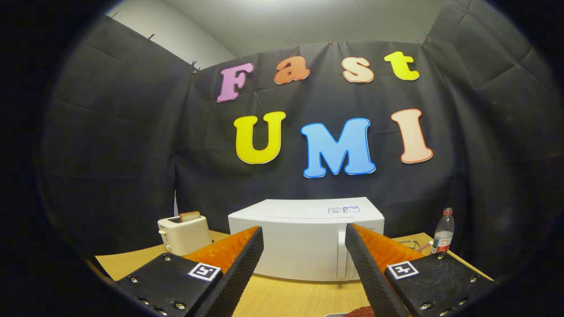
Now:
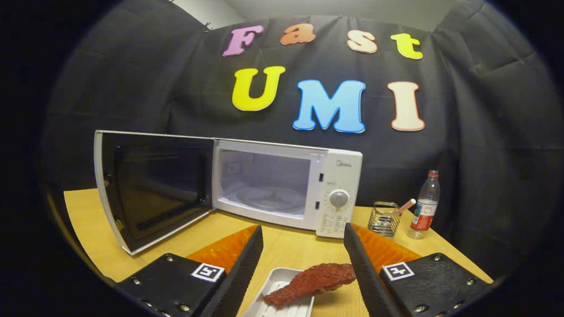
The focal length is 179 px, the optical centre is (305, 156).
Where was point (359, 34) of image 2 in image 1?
[353, 62]
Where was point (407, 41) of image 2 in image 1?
[401, 61]
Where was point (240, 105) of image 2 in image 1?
[246, 158]
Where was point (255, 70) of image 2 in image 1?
[255, 118]
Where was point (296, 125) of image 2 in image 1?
[307, 174]
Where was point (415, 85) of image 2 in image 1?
[418, 112]
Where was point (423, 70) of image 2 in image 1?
[422, 91]
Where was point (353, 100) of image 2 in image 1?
[360, 139]
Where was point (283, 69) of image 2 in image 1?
[283, 114]
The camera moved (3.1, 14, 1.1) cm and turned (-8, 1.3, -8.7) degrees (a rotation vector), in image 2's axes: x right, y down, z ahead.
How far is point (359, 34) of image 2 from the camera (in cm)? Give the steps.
Match in image 1: (353, 62)
Lens distortion: too large to triangulate
Depth by eye: about 82.9 cm
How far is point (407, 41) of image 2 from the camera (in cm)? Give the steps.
Match in image 1: (401, 61)
Lens distortion: too large to triangulate
Depth by eye: about 77.5 cm
